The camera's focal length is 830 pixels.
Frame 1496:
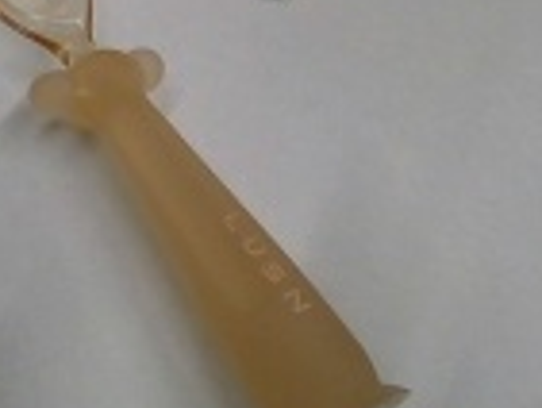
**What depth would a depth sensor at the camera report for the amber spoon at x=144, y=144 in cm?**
About 14.2 cm

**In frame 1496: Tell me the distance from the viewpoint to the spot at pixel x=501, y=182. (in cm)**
About 17.5 cm

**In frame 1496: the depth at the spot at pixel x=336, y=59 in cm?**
About 18.2 cm

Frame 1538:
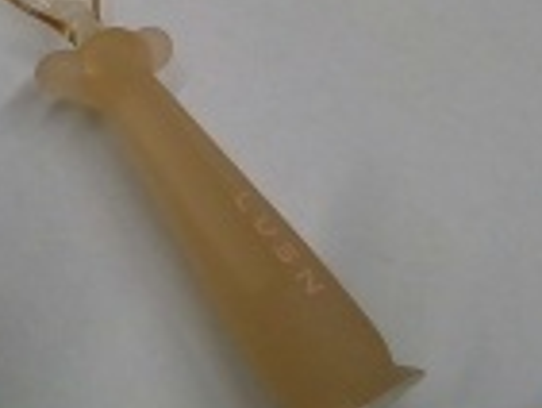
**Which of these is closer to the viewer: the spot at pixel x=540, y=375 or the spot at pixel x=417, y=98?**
The spot at pixel x=540, y=375

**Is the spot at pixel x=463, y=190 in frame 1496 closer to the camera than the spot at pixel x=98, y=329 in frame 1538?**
No

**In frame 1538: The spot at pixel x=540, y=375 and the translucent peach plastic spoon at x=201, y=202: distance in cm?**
About 6.3 cm

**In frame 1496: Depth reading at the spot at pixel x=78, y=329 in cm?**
About 13.3 cm

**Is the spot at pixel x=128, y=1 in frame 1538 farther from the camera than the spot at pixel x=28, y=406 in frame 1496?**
Yes

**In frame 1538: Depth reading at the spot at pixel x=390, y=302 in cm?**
About 14.8 cm

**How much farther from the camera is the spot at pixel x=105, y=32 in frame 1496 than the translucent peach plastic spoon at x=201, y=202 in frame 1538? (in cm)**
3.8 cm

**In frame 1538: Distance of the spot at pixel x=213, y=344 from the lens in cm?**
About 13.5 cm

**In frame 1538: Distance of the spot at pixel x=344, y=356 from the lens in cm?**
About 11.9 cm

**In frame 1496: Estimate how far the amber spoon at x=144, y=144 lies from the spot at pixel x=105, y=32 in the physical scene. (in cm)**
About 3.8 cm

